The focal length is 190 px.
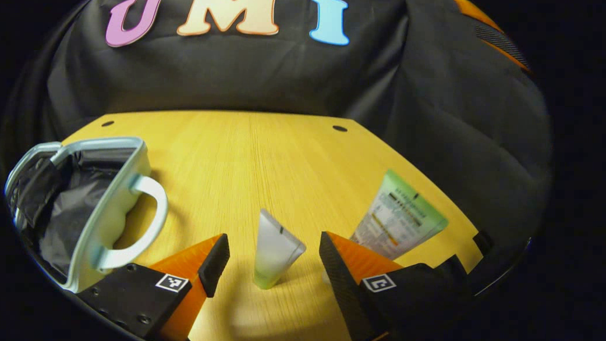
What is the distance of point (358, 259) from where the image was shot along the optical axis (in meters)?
0.105

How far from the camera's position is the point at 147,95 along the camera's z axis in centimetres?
44.5

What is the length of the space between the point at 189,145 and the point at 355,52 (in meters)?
0.676

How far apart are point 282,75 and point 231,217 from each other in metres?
0.549

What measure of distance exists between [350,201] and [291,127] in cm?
33.6

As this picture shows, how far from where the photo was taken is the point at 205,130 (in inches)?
17.46

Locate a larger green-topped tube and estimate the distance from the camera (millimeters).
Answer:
[398, 218], 106 millimeters

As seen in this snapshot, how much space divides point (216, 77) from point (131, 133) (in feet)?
1.146

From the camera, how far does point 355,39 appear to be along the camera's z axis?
521 mm

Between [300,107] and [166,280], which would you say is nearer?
[166,280]

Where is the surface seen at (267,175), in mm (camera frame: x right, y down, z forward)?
(-64, 11, 334)

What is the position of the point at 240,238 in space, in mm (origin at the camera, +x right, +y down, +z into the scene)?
(-76, 99, 210)

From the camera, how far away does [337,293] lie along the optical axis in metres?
0.093

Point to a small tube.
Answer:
[276, 247]

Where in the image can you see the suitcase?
(78, 209)

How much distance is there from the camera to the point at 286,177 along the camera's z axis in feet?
1.111

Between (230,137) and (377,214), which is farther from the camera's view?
(230,137)

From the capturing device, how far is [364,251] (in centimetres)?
11.5

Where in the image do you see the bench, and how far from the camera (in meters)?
(252,151), 0.394 meters

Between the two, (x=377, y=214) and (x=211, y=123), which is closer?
(x=377, y=214)

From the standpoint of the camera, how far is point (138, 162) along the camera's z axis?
0.182 meters
